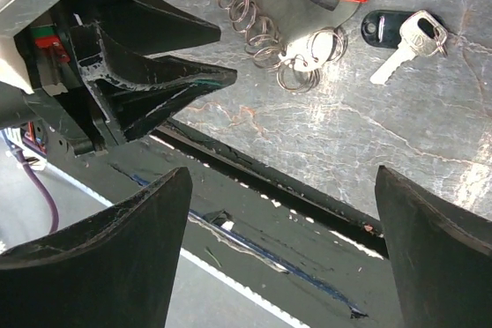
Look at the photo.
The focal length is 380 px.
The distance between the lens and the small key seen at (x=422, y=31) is 21.6cm.
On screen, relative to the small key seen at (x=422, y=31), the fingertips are lower.
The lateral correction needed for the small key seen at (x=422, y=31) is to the right.
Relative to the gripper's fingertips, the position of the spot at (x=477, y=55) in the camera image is higher.
